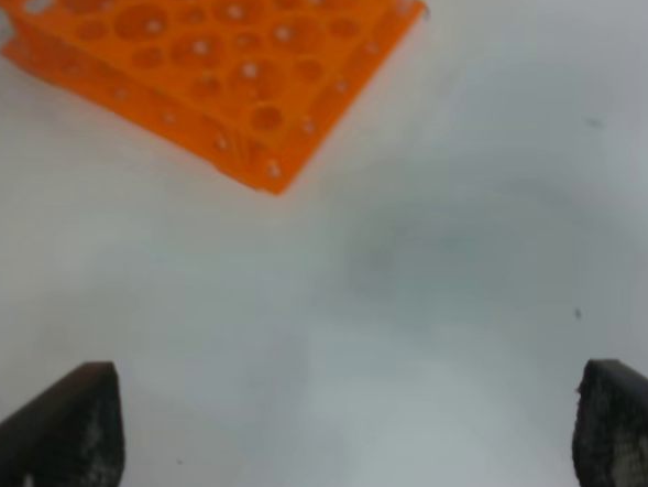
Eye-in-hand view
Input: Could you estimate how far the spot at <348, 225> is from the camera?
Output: 356mm
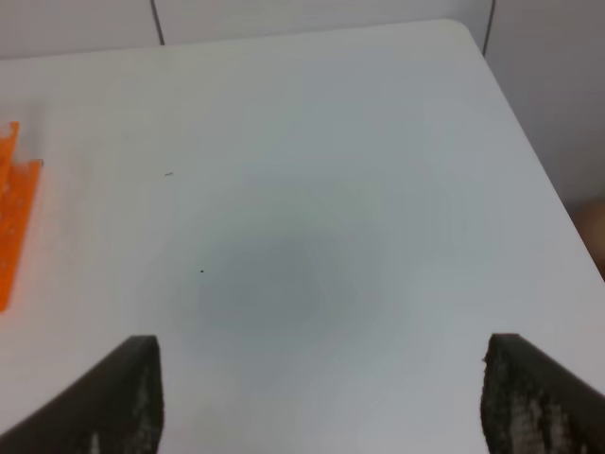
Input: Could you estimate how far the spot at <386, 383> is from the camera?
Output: 396mm
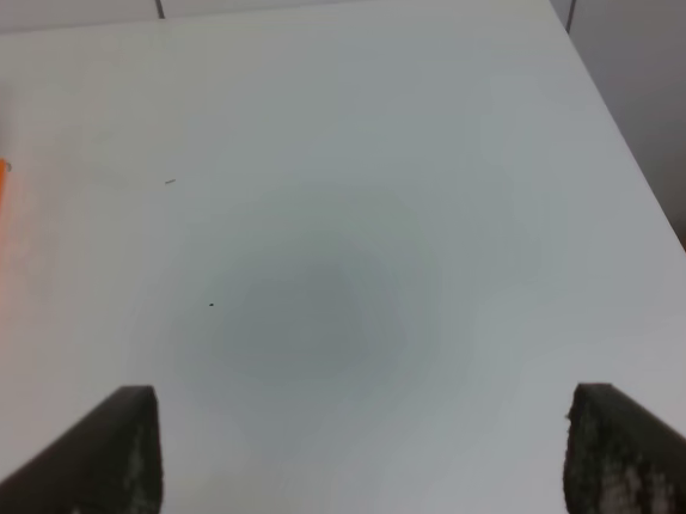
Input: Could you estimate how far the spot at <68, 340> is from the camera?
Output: 452mm
